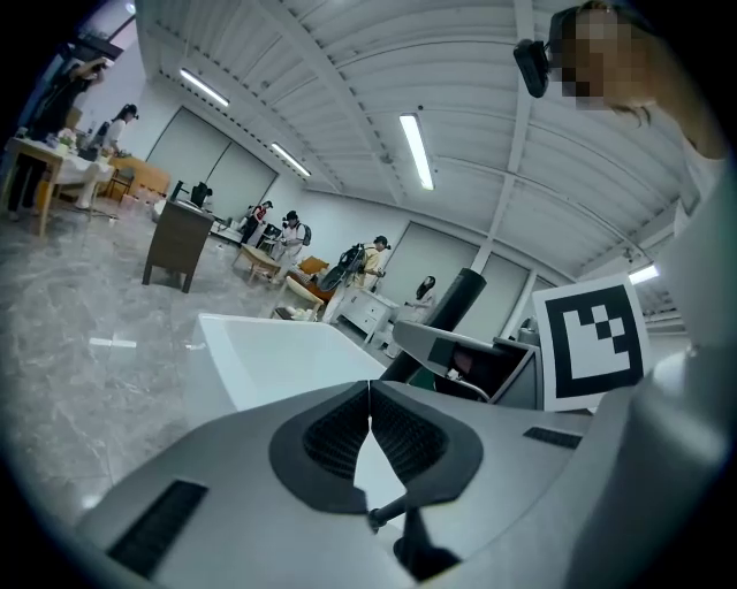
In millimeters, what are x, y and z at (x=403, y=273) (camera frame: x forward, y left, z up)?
(3544, -731, 486)

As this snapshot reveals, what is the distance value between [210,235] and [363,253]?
14.950 feet

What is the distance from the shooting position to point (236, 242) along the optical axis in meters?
4.40

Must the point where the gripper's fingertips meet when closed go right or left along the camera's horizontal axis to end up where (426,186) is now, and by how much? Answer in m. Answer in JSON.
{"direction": "right", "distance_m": 0.848}

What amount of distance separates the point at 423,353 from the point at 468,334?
3260 mm

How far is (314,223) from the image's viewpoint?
4752 mm

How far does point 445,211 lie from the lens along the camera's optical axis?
3.09 meters

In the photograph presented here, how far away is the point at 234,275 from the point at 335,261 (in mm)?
2313

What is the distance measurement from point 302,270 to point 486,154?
4.18 m

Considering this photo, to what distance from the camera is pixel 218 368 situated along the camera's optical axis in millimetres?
327

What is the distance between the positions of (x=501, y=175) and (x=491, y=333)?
8.033 feet

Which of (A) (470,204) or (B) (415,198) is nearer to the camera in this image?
(A) (470,204)

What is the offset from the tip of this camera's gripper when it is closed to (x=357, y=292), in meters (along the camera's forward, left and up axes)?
(3.054, 0.204, 0.124)

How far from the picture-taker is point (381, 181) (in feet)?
10.77

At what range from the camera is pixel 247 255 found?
2486 mm

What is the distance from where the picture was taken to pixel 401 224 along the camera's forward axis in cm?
366.0

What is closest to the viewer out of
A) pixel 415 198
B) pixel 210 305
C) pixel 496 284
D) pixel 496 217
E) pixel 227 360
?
pixel 227 360

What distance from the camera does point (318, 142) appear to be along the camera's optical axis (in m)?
2.77

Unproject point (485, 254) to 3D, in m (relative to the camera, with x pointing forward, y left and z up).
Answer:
(2.816, -2.157, 0.774)

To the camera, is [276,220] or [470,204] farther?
[276,220]

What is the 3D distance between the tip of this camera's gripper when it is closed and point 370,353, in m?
2.65

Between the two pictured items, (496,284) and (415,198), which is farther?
(415,198)

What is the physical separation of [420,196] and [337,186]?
235.4cm

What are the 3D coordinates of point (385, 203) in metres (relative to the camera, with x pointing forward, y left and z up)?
(3.673, -0.384, 2.137)

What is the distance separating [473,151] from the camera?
152.7 centimetres

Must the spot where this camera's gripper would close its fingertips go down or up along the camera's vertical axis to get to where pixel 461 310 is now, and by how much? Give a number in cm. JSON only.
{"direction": "up", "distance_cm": 4.0}

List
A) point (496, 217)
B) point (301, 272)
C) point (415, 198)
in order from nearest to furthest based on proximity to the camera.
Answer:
point (496, 217) < point (415, 198) < point (301, 272)
